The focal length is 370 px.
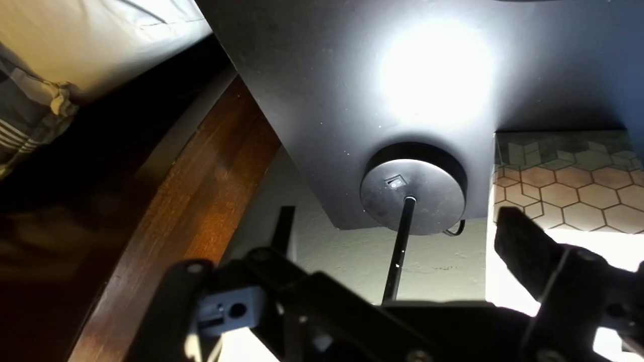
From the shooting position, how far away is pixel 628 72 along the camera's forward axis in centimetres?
29.7

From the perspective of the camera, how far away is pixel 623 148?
0.31m

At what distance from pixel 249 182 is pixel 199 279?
1.235ft

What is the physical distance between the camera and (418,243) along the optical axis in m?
0.53

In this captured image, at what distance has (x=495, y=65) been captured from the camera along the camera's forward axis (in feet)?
1.06

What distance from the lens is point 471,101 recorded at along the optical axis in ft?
1.16

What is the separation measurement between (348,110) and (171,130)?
21.9 cm

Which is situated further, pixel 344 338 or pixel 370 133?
pixel 370 133

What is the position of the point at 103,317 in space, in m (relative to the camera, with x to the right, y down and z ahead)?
(-0.182, 0.112, 0.306)

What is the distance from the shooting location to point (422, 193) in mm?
403

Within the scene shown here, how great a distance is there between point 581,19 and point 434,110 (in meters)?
0.13

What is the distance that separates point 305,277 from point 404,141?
0.33 m

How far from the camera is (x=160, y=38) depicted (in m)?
0.50

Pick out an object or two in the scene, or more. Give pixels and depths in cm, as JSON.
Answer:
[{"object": "small switch", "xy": [395, 182], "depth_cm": 40.1}]

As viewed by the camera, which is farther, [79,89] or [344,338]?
[79,89]

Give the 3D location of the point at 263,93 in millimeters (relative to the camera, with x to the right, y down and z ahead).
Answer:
(-68, -101, 418)

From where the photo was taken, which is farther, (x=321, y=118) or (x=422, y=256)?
(x=422, y=256)

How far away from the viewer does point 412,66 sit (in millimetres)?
347
